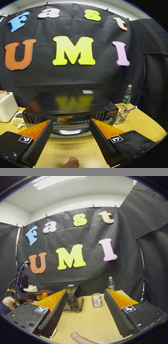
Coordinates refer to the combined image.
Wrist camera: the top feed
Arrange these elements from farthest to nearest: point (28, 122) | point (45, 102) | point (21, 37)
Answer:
point (21, 37), point (45, 102), point (28, 122)

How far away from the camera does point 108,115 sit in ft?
0.782

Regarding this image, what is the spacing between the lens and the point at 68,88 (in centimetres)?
59.3

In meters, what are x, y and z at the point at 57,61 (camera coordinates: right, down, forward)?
(-0.193, -0.199, 0.554)

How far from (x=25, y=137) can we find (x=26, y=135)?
1.6cm

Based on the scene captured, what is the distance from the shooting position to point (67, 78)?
59.4cm

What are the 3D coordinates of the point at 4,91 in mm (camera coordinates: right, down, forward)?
(-496, 48, 303)

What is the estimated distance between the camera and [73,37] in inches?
21.99

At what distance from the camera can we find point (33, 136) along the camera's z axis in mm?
63

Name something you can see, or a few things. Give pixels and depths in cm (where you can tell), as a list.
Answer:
- black electric oven (69, 105): 25.5 cm
- handle (69, 130)

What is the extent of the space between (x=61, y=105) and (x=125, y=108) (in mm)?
465

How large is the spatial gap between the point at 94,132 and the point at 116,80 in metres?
0.649

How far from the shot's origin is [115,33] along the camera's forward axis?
611mm

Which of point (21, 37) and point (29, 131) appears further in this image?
point (21, 37)

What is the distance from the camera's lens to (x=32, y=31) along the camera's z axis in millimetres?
418

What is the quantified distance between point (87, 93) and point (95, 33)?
2.119ft

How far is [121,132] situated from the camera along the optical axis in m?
0.081

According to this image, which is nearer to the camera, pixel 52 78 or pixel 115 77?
pixel 52 78
